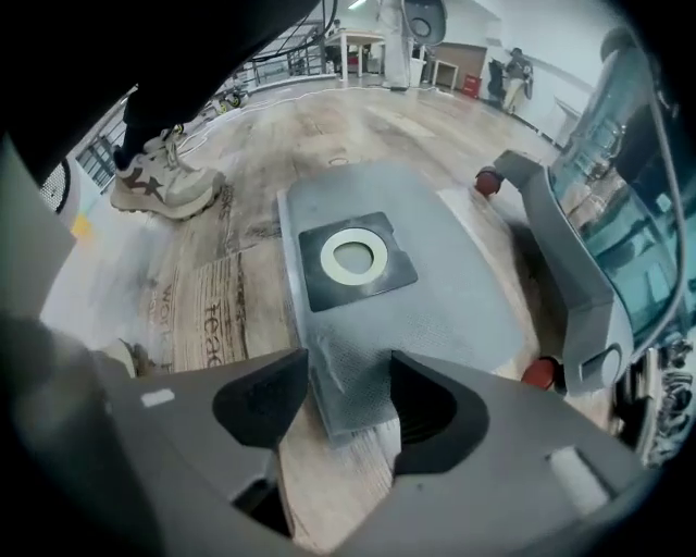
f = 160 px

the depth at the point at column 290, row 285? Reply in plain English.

159 millimetres or so.

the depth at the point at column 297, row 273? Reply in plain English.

162 millimetres, roughly.

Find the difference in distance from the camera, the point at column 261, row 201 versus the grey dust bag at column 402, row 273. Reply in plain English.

Close to 89 millimetres.

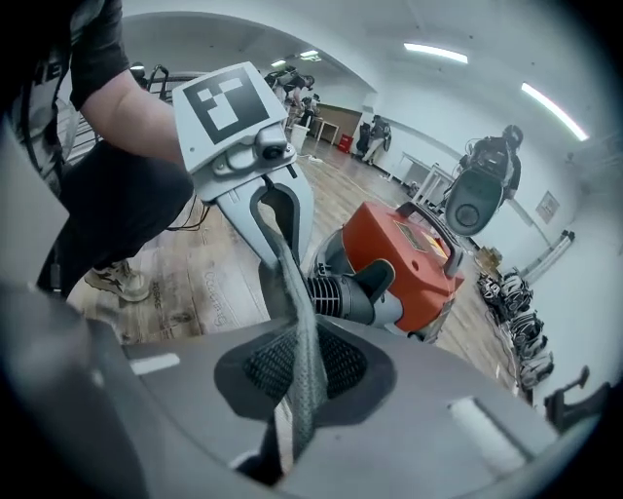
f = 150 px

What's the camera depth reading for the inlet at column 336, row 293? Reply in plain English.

The inlet at column 336, row 293 sits about 143 millimetres away.

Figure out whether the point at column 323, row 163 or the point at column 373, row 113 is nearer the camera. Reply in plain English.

The point at column 323, row 163 is the nearer one.

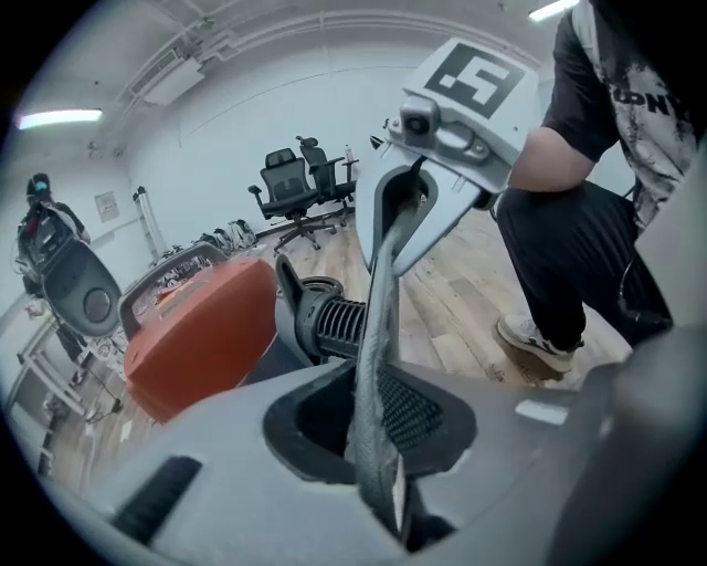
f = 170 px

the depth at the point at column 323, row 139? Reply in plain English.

Its depth is about 1821 millimetres.

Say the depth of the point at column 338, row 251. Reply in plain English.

Depth: 1246 millimetres.

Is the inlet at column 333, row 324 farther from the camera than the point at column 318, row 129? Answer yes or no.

no

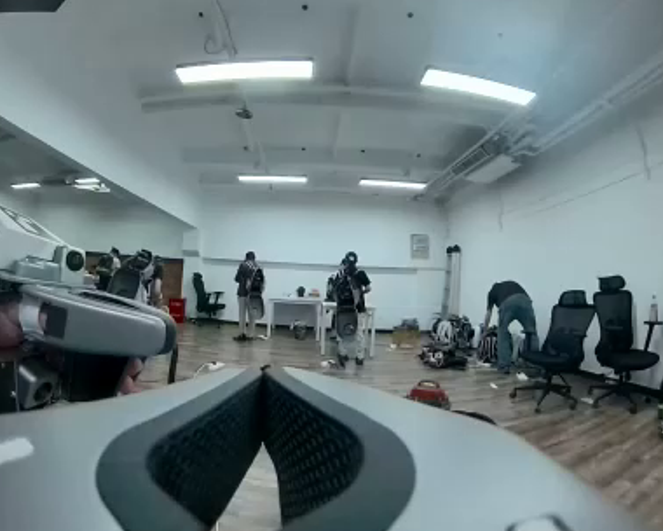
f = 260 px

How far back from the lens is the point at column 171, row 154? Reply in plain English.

I'd estimate 3663 millimetres.

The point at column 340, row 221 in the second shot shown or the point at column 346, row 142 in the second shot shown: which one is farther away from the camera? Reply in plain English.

The point at column 346, row 142 in the second shot shown, it's more distant.

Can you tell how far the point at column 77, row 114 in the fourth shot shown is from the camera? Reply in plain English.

About 1571 millimetres.

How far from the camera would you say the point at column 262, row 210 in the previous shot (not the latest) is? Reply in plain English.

Roughly 1188 millimetres from the viewpoint.

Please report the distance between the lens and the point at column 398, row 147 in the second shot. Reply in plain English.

3189 millimetres.

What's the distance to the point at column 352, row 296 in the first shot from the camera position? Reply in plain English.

Somewhere near 149 millimetres.

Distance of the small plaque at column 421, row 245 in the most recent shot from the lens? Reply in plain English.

It's roughly 5962 millimetres from the lens.

